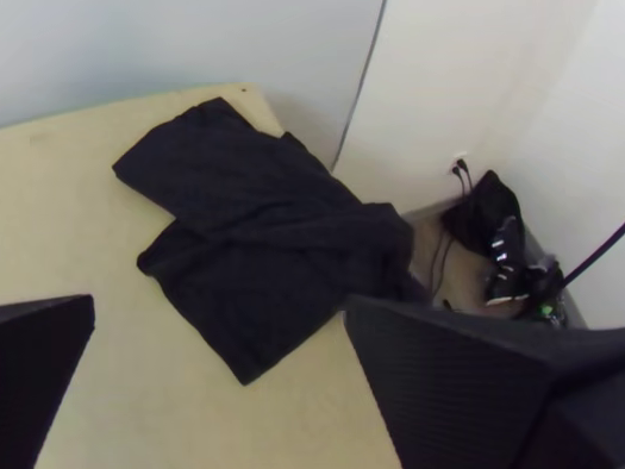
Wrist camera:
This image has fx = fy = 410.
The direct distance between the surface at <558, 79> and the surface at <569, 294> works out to 90 cm.
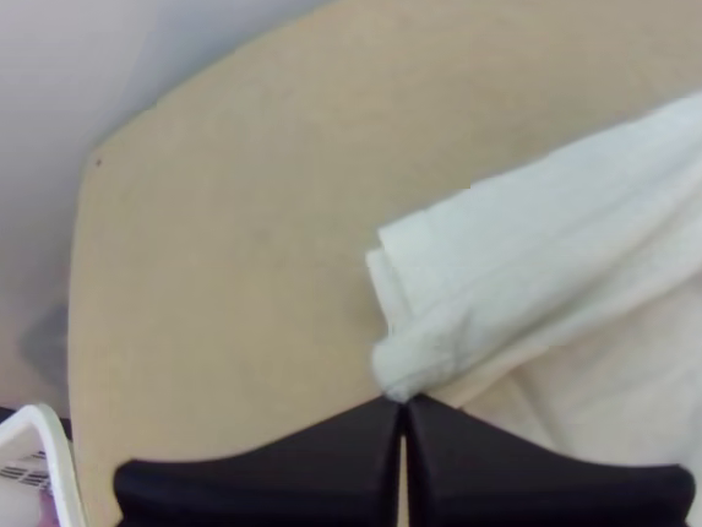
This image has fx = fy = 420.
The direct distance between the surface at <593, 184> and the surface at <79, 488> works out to 35 cm.
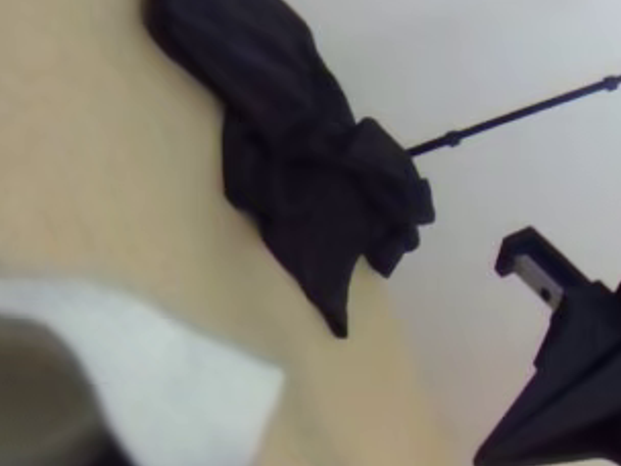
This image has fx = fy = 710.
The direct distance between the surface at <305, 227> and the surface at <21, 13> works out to 25 cm.
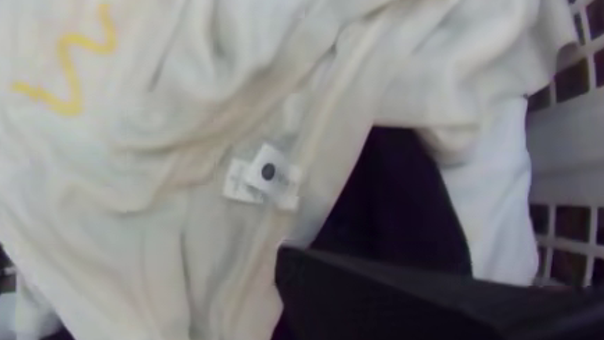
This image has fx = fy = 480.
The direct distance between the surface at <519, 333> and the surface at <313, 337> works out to 5 cm.
